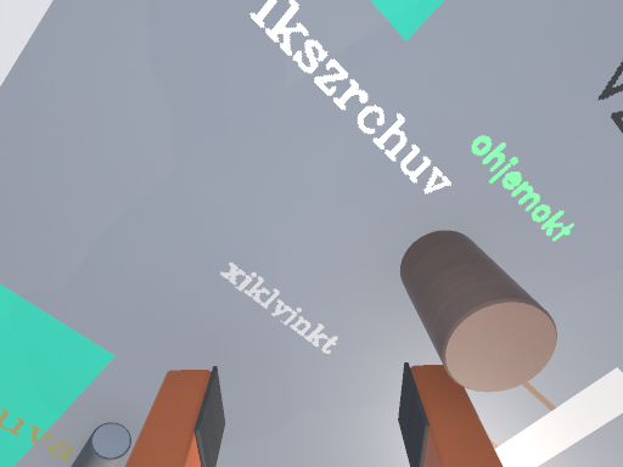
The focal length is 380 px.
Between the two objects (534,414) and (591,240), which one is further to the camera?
(534,414)

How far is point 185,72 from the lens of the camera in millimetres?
101

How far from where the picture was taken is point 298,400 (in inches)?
5.66

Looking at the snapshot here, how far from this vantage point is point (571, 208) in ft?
0.387

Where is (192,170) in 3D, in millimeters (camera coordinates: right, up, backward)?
(-34, 18, -111)

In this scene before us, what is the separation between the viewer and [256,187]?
0.113 m

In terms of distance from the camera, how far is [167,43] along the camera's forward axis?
98mm

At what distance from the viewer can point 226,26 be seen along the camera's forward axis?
0.097 metres

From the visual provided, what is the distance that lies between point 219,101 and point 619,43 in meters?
0.107

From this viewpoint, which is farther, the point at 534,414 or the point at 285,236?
the point at 534,414

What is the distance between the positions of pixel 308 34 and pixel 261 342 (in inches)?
3.82

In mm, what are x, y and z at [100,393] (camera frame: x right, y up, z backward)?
(-77, -58, -140)

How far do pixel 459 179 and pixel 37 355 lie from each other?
0.152 m

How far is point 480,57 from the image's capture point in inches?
3.99

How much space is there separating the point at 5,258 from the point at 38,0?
0.075 m

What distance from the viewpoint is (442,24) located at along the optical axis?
0.098 meters

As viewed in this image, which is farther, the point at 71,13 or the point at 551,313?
the point at 551,313
